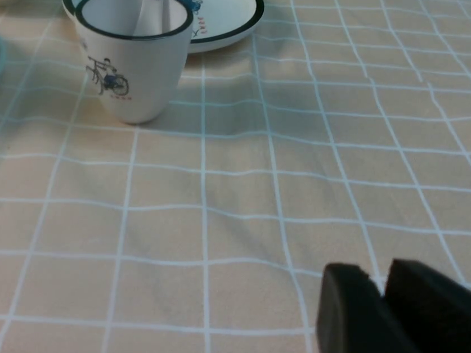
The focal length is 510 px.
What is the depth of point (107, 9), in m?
0.359
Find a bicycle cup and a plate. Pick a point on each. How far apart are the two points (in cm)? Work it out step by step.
Bicycle cup: at (134, 63), depth ≈ 32.3 cm
Plate: at (224, 0), depth ≈ 52.4 cm
Gap in the image plane ≈ 12.7 cm
Depth gap = 52.4 − 32.3 = 20.1 cm
Straight-line distance = √(gap in the image plane² + depth gap²) = √(12.7² + 20.1²) = 23.8 cm
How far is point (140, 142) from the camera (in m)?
0.359
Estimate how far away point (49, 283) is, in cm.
26.7
